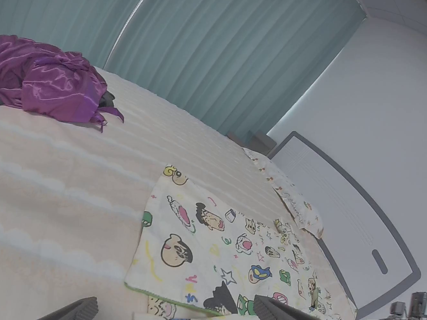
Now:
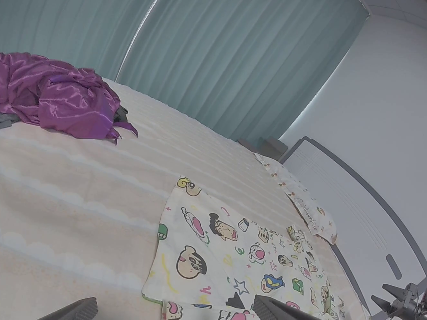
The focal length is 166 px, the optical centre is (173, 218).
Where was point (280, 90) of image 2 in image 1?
[271, 85]
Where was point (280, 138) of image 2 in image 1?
[268, 133]
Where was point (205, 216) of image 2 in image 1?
[192, 205]
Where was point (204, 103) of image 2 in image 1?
[194, 95]
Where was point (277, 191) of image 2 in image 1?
[265, 185]
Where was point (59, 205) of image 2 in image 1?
[39, 191]
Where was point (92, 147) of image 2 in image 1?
[76, 132]
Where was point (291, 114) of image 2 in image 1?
[280, 110]
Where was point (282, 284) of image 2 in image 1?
[269, 274]
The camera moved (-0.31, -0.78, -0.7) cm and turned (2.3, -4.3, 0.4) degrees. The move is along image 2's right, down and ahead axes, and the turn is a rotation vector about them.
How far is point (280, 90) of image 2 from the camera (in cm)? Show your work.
Match in image 1: (271, 85)
Lens distortion: too large to triangulate
Depth by eye ≈ 115.0 cm
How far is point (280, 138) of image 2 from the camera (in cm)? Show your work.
Match in image 1: (268, 133)
Lens distortion: too large to triangulate
Depth by eye ≈ 146.9 cm
